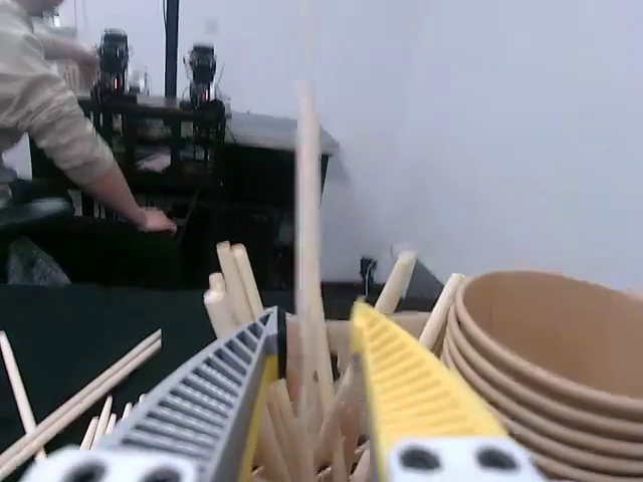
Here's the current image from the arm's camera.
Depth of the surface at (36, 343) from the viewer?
Around 1.2 feet.

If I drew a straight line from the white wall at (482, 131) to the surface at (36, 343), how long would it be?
Around 3.6 feet.

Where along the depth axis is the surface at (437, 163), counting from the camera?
Around 4.5 feet.

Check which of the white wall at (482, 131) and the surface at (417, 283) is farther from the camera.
The surface at (417, 283).

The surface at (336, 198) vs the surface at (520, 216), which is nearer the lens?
The surface at (520, 216).

